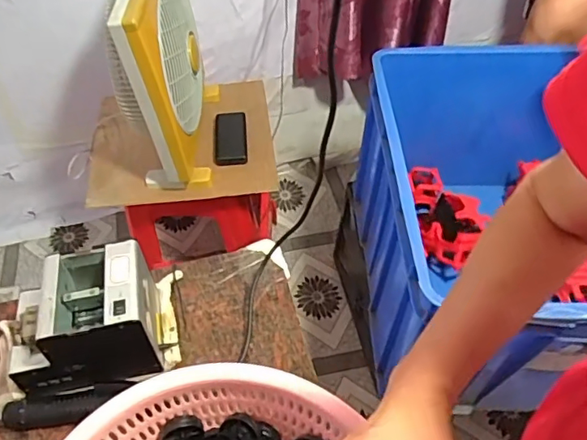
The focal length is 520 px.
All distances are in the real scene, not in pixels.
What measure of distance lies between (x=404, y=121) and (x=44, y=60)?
99.9 cm

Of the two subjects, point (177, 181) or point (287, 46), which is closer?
point (177, 181)

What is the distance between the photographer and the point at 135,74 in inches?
34.69

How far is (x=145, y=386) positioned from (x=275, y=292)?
0.30 metres

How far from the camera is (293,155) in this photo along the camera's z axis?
1.84m

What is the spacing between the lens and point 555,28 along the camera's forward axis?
1.14m

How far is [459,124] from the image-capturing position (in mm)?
1240

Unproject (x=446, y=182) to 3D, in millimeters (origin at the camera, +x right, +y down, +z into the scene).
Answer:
(376, -97, 1346)

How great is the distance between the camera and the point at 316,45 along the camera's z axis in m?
1.47

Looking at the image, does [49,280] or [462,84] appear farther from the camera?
[462,84]

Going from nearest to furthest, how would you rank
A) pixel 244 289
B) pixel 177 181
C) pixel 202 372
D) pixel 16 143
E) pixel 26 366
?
pixel 202 372 < pixel 26 366 < pixel 244 289 < pixel 177 181 < pixel 16 143

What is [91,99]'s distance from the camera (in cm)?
156.9

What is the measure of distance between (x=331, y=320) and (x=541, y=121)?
0.74m

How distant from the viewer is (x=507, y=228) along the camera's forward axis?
1.405ft

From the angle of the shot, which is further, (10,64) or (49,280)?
(10,64)

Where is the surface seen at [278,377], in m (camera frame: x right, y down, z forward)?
(-0.018, 0.159, 0.545)

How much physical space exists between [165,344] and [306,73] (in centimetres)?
102.5

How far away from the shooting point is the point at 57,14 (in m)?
1.31

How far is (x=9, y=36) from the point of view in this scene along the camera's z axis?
127.7 cm

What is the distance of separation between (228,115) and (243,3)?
362 mm

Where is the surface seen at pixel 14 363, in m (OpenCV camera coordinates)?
(-0.353, 0.180, 0.643)

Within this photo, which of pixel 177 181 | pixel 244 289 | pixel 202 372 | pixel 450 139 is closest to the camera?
pixel 202 372

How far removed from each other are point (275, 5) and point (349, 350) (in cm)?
98.0
